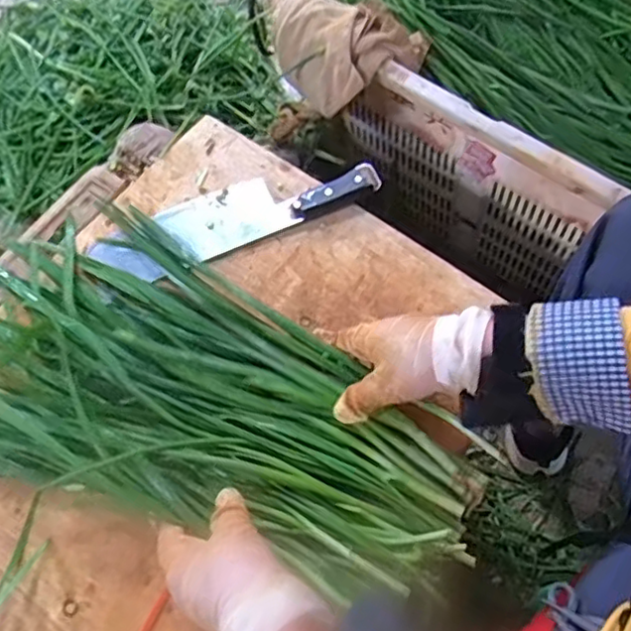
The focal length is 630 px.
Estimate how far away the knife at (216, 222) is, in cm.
59.6
